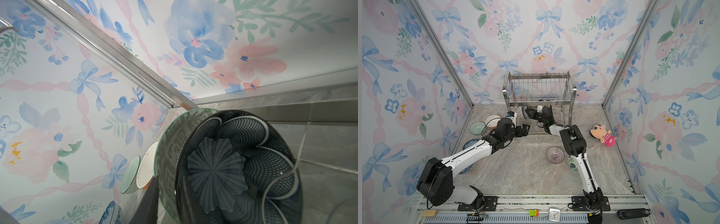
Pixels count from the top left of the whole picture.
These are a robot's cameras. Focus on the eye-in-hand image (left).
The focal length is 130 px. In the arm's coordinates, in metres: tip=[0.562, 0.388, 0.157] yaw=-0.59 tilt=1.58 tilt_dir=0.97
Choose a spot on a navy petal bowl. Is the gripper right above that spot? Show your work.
Navy petal bowl: at (222, 171)
Where the gripper would land: (172, 186)
Error right in the picture: about 0.015 m
Error up in the picture: about 0.039 m
Picture right, in the arm's axes = (cos(yaw), sin(yaw)) = (cos(-0.59), sin(-0.59)) = (0.831, -0.556)
Picture up, in the arm's axes = (-sin(yaw), cos(yaw)) = (0.556, 0.831)
Move = error right * picture right + error up * picture up = 0.015 * (0.831, -0.556) + 0.039 * (0.556, 0.831) = (0.034, 0.024) m
New position = tip + move = (0.562, 0.388) + (0.034, 0.024) = (0.596, 0.412) m
Length of the move = sqrt(0.034^2 + 0.024^2) = 0.042 m
Lined up (within 0.02 m)? 0.042 >= 0.02, so no
